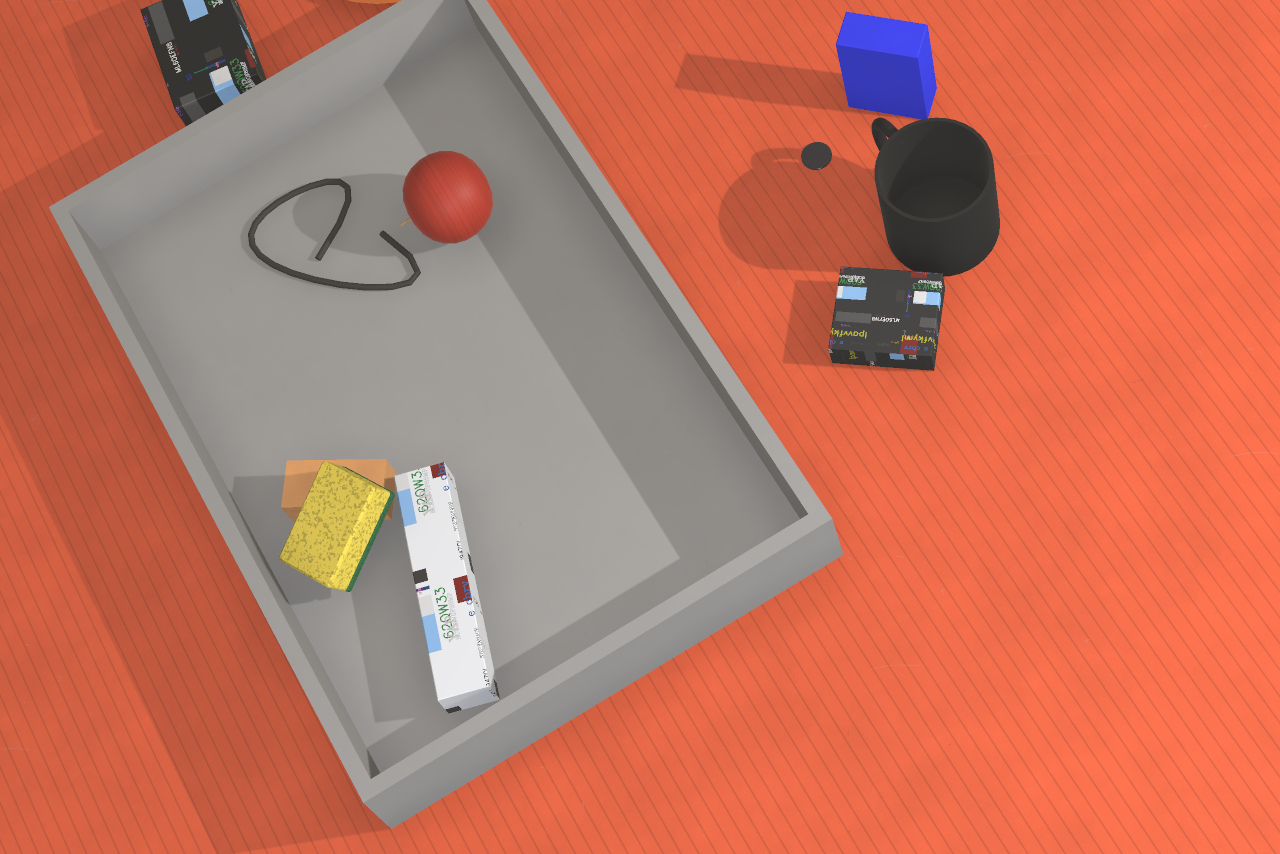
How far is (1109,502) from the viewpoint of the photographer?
188.2 cm

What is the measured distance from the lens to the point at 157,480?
2039mm

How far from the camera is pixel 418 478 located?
1.95 m

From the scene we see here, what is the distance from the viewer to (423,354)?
2037mm

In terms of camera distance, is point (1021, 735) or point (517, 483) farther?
point (517, 483)

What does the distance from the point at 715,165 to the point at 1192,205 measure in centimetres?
38.7

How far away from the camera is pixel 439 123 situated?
83.63 inches

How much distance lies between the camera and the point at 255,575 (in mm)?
1904

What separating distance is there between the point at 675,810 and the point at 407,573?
0.956 feet

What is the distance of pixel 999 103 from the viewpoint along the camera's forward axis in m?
2.04

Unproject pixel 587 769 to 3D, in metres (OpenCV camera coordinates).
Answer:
(-0.039, 0.257, 1.873)

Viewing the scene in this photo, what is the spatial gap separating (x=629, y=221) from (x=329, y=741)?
0.47 m

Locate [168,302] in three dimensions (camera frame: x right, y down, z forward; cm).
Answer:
(-39.7, -10.5, 210.2)

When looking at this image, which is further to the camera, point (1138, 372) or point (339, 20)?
point (339, 20)

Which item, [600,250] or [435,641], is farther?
[600,250]

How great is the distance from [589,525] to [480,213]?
0.28m

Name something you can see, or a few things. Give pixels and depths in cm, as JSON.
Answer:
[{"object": "box", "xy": [887, 318], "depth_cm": 194.5}]

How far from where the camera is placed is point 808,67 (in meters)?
2.08
